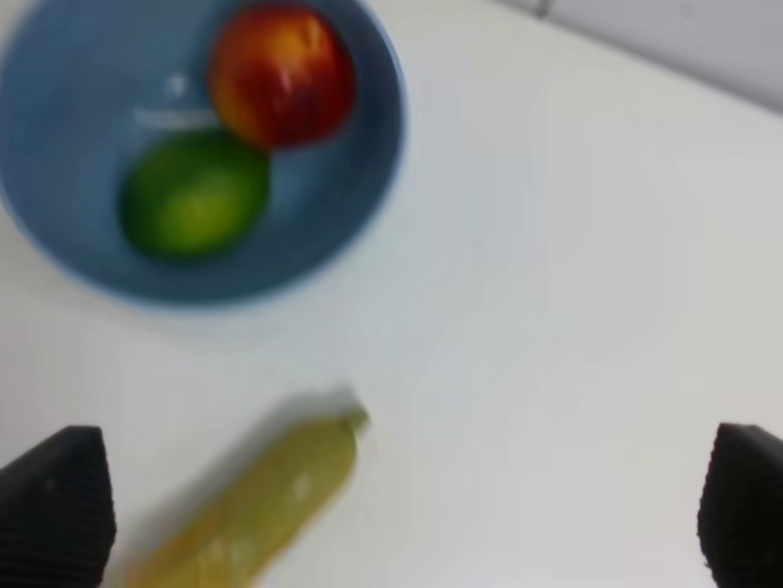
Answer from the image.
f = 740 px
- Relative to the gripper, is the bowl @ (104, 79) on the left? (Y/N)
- Y
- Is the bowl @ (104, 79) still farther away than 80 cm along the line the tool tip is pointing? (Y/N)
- N
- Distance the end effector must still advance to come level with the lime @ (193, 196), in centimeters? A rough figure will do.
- 28 cm
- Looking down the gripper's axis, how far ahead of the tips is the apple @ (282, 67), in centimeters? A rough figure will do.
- 30 cm
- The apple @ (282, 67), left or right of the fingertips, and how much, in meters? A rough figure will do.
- 0.05 m left
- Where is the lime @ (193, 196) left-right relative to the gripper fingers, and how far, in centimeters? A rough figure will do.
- 10 cm left
